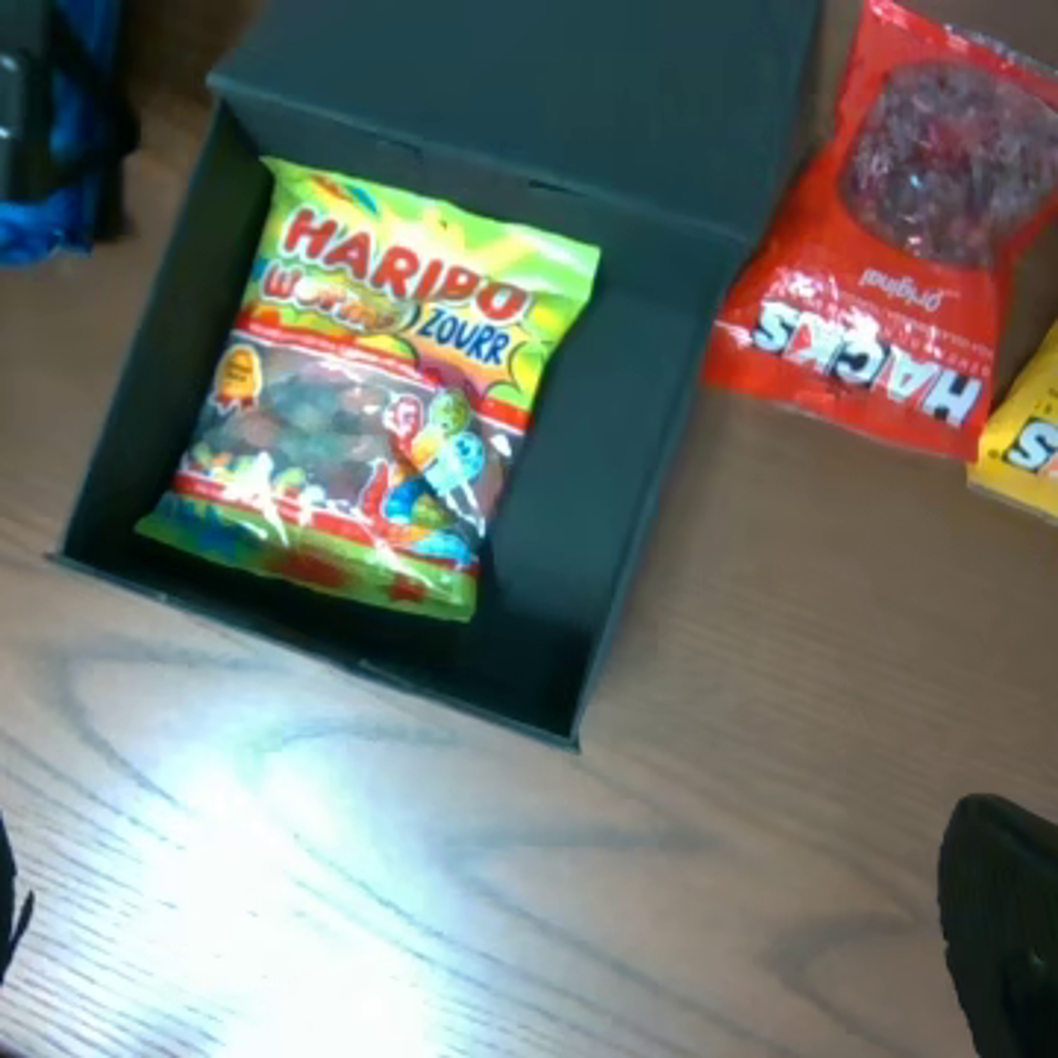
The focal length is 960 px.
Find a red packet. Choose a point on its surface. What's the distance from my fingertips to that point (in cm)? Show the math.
Where the fingertips would meet: pixel (459, 873), depth ~ 9.5 cm
Red packet: pixel (865, 310), depth ~ 36.8 cm
Forward = object depth - fingertip depth = 36.8 - 9.5 = 27.3 cm
Right of the fingertips ~ 15.7 cm
Down from the fingertips ~ -11.8 cm
Distance = sqrt(forward**2 + right**2 + down**2) = sqrt(27.3**2 + 15.7**2 + (-11.8)**2) = 33.6 cm
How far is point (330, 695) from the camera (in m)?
0.41
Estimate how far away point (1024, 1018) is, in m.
0.08
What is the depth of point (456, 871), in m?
0.40
